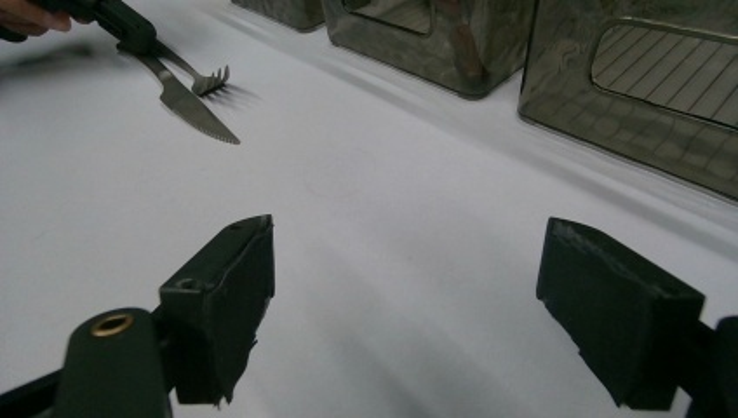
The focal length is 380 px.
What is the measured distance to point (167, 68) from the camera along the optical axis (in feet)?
1.038

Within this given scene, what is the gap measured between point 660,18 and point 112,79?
375 mm

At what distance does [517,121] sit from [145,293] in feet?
0.674

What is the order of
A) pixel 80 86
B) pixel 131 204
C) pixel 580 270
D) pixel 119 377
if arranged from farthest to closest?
1. pixel 80 86
2. pixel 131 204
3. pixel 580 270
4. pixel 119 377

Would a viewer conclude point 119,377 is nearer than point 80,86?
Yes

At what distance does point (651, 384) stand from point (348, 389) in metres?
0.088

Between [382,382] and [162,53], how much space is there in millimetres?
345

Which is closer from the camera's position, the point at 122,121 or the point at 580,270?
the point at 580,270

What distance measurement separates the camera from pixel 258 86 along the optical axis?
0.906 feet

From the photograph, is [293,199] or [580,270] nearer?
[580,270]

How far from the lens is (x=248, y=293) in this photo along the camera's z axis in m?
0.078

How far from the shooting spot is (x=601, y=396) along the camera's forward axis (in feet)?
0.377

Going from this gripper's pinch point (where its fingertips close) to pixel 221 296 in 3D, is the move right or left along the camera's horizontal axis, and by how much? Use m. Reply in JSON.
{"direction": "left", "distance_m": 0.035}

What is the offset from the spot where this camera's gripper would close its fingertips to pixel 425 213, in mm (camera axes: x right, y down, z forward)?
(17, -4, 61)

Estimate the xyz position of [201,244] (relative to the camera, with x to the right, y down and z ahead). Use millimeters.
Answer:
(-80, 17, 180)

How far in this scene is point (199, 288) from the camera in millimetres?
62

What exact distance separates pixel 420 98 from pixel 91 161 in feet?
0.706

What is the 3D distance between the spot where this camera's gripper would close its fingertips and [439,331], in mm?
47

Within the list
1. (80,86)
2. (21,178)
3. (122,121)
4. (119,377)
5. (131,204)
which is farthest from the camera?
(80,86)

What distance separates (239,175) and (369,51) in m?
0.135

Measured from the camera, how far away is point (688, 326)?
2.47 inches

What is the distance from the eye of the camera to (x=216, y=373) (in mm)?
66

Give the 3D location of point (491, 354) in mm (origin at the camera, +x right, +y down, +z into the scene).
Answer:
(42, 49, 128)

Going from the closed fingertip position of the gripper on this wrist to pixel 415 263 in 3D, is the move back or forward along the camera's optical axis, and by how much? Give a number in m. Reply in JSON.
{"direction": "forward", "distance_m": 0.044}

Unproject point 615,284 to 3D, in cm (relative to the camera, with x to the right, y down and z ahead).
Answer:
(4.7, 1.4, 7.2)

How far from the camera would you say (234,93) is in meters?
0.275

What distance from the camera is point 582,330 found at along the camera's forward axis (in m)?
0.082
